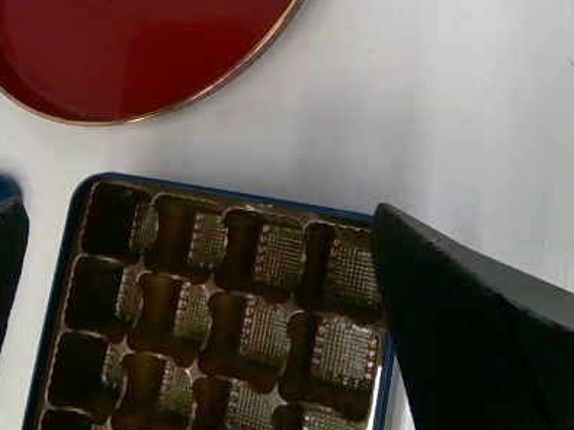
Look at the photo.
### Does the left side of the frame lie nearer to the lacquer-red plate at column 128, row 45 than the right side does?
Yes

### Dragging the lacquer-red plate at column 128, row 45 to the left in the image: toward the centre or away from the centre?
Away from the centre

